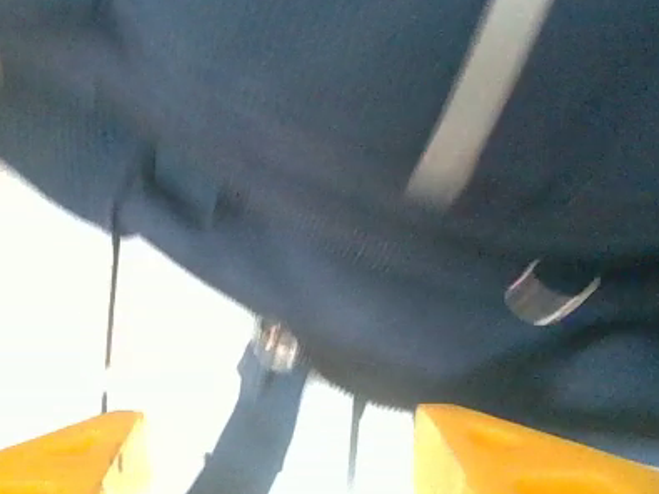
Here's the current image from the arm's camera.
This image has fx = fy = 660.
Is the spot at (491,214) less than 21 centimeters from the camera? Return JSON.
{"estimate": true}

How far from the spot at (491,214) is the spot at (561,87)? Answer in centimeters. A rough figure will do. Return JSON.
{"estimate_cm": 3}

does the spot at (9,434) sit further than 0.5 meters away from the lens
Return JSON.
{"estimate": false}

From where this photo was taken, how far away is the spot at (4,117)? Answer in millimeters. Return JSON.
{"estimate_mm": 214}

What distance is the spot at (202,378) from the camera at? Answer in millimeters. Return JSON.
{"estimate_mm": 225}

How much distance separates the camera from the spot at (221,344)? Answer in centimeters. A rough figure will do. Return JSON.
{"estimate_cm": 22}

